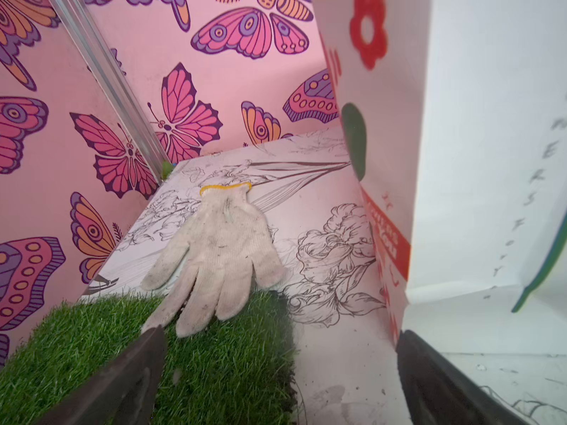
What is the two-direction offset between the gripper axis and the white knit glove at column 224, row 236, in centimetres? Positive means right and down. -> -6.0, 6.6
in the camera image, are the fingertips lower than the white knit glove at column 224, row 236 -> yes
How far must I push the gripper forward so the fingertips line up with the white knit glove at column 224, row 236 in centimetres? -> 17.5
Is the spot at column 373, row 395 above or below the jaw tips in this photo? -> below
